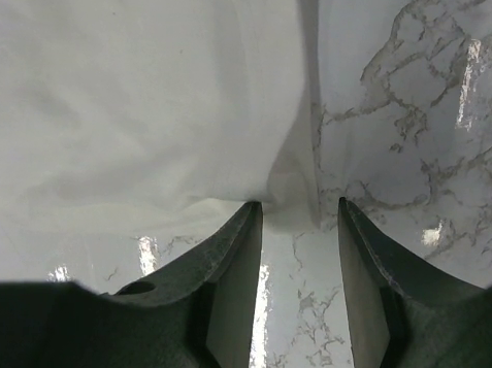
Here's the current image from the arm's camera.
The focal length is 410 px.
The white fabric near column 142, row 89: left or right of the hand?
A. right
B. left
B. left

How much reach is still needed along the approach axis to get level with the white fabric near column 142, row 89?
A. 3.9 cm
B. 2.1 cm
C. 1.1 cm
A. 3.9 cm

